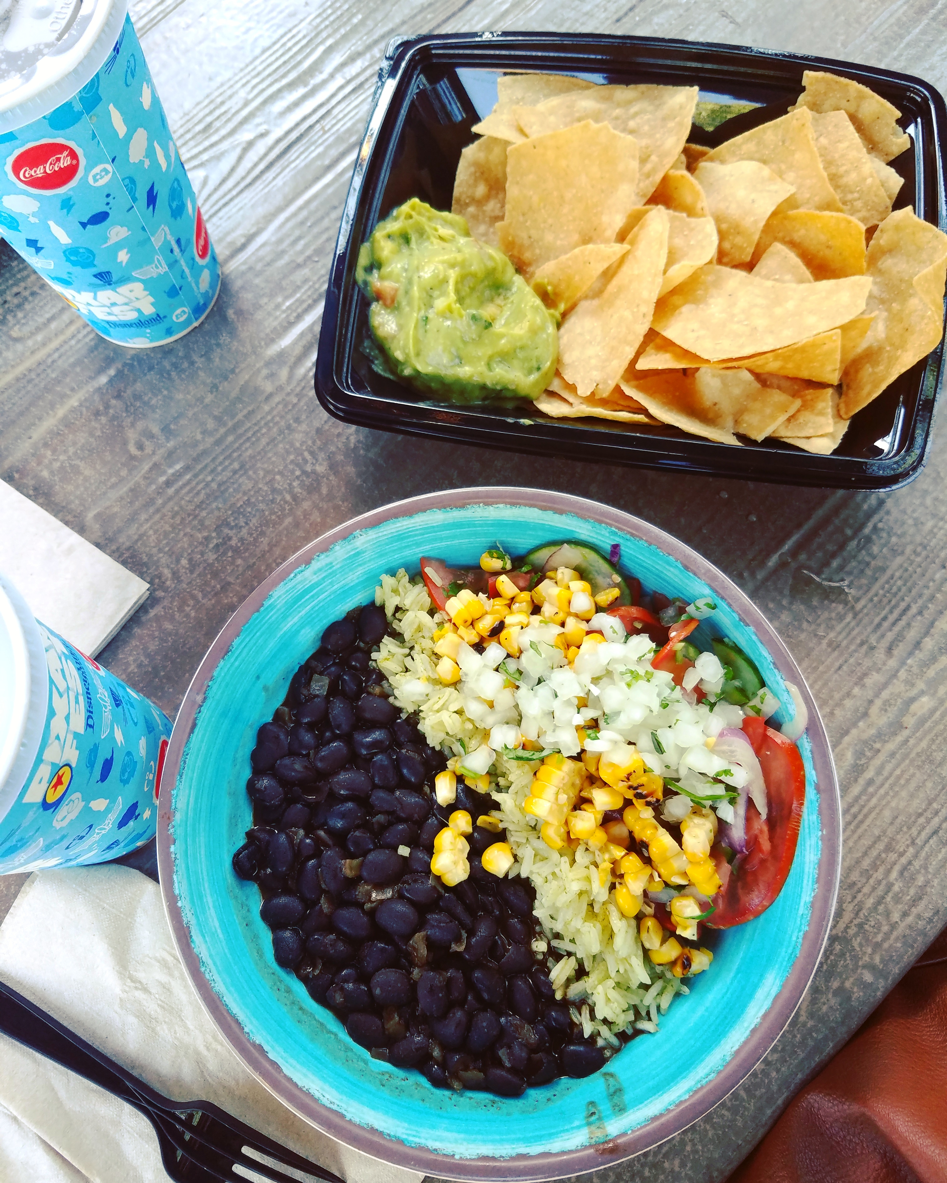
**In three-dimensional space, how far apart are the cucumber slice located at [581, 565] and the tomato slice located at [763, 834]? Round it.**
About 10 centimetres, straight-line.

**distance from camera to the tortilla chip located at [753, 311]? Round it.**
About 30 centimetres.

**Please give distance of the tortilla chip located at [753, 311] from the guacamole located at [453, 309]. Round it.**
I'd say 10 centimetres.

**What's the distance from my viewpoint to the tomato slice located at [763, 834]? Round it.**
It's 28 centimetres away.

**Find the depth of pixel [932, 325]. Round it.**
I'd estimate 30 centimetres.

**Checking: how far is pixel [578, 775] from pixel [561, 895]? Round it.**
Estimated: 4 centimetres.

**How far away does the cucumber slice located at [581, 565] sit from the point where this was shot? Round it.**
About 30 centimetres.

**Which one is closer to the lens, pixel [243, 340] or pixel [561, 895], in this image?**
Pixel [561, 895] is the nearer one.

